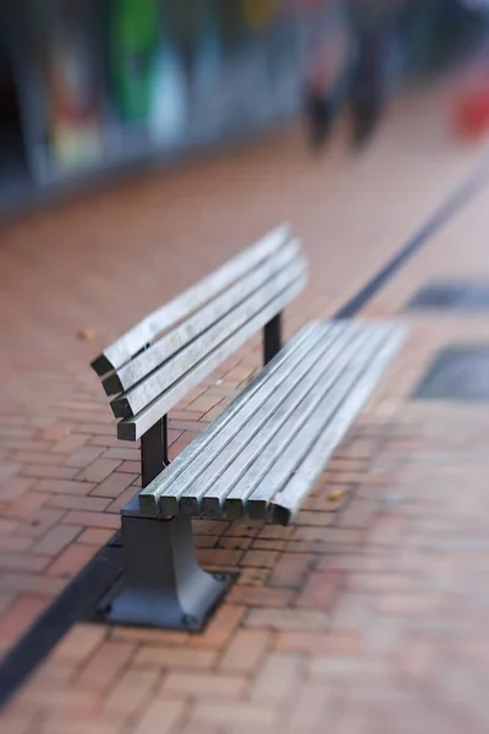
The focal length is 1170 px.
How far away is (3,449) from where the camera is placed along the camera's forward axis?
472cm

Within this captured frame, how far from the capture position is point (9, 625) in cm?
338

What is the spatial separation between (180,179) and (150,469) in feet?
33.4

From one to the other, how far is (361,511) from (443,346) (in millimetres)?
2158

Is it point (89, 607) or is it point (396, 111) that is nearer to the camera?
point (89, 607)

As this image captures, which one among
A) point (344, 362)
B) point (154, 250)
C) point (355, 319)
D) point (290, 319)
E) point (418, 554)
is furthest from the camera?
point (154, 250)

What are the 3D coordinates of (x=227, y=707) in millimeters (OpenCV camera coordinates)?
(-41, 845, 2904)

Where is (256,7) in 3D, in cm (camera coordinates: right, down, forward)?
(17, -526, 1716)

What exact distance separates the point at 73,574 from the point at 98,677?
63 centimetres

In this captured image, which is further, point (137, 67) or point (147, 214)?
point (137, 67)

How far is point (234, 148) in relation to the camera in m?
16.1

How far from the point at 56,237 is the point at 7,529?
19.9 feet

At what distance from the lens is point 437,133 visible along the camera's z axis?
1625 cm

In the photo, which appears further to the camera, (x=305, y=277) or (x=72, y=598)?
(x=305, y=277)

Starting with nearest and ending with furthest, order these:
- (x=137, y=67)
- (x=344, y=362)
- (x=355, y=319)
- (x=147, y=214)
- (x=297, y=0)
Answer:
(x=344, y=362), (x=355, y=319), (x=147, y=214), (x=137, y=67), (x=297, y=0)

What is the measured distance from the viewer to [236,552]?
3.77m

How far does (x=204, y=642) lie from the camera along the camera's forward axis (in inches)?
127

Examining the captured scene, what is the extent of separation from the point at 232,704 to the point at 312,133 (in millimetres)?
14118

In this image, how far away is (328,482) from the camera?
432 cm

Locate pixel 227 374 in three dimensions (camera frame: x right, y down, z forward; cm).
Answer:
(-6, 3, 394)

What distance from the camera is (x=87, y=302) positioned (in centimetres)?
735

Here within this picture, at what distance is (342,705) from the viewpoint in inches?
114

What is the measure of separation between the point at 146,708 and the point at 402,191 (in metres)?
9.40
